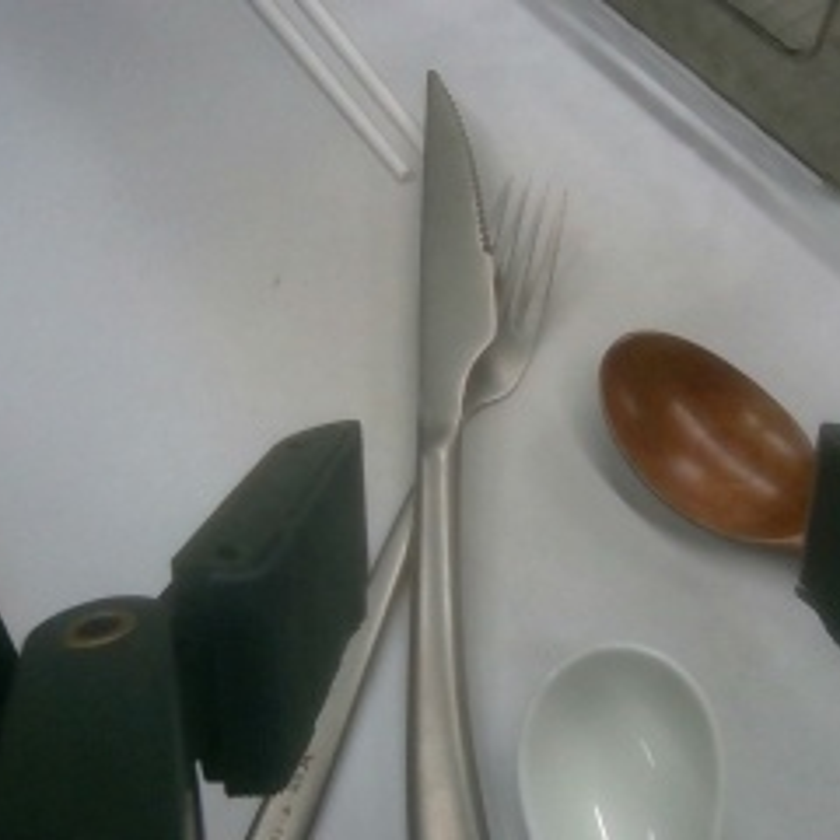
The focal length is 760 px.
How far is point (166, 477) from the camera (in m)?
0.199
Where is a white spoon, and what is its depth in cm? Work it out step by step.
Location: (617, 754)
Edge pixels: (523, 743), (715, 743)
Apparent size = 715 − 523 = 192 px
Actual size ≈ 4.0 cm
Depth = focal length × actual size / apparent size = 760 × 4.0 / 192 = 15.8 cm
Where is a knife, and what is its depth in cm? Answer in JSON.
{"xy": [460, 299], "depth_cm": 20.4}
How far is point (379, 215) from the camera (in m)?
0.236
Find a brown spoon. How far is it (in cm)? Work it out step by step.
Location: (712, 442)
Edge pixels: (665, 502), (755, 381)
Apparent size = √((755 − 665)² + (502 − 381)²) = 151 px
Actual size ≈ 3.9 cm
Depth = focal length × actual size / apparent size = 760 × 3.9 / 151 = 19.6 cm
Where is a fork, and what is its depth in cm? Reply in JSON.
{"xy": [526, 229], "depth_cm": 23.4}
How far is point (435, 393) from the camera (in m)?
0.194
